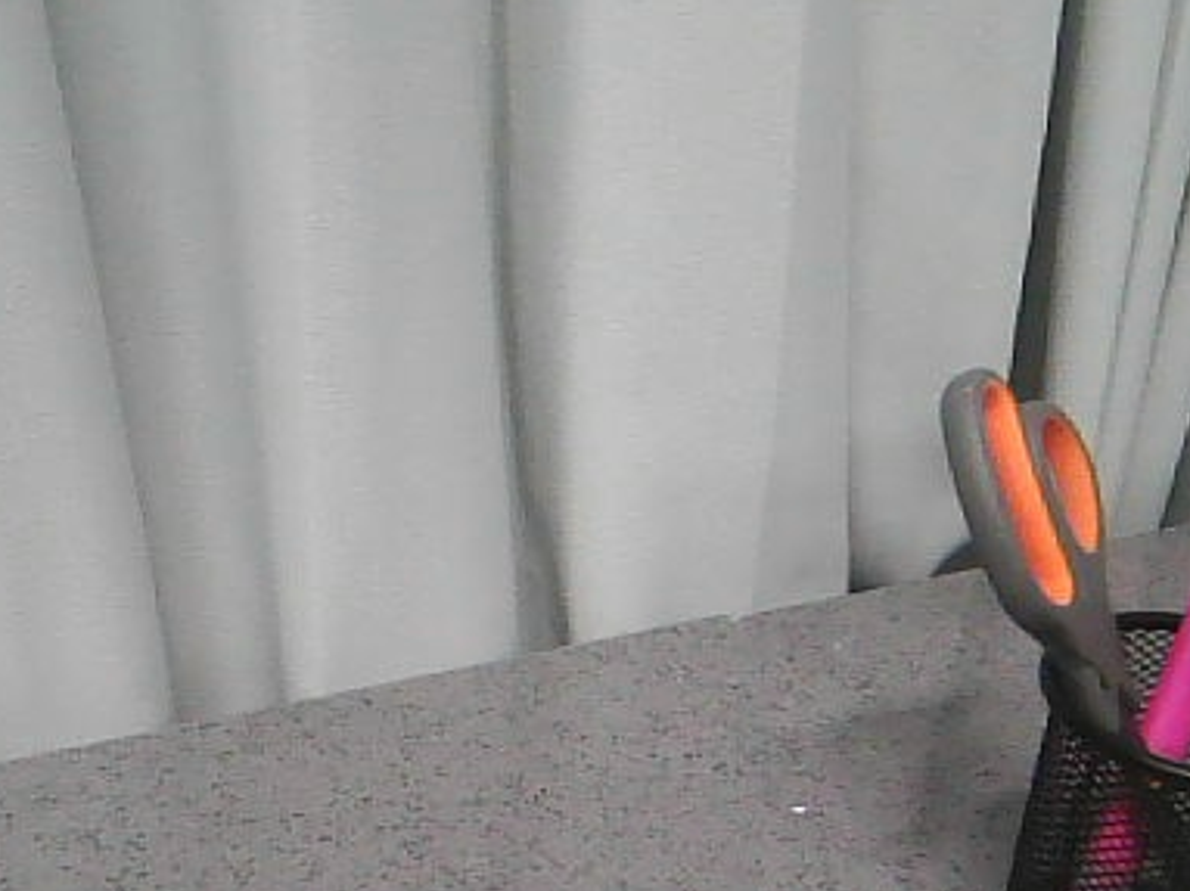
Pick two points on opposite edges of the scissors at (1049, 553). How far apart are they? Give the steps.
Actual span ≈ 9.7 cm
Edges: (990, 374), (1109, 730)
Apparent span = sqrt((1109 - 990)^2 + (730 - 374)^2) = 375 px
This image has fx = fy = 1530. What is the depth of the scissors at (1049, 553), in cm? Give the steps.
Distance from the camera = focal length * actual span / apparent span = 1530 * 9.7 / 375 = 39.6 cm
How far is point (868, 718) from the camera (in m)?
0.56
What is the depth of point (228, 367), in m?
0.50
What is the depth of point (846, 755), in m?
0.54
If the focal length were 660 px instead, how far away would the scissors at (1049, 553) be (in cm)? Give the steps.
Distance from the camera = focal length * actual span / apparent span = 660 * 9.7 / 375 = 17.1 cm
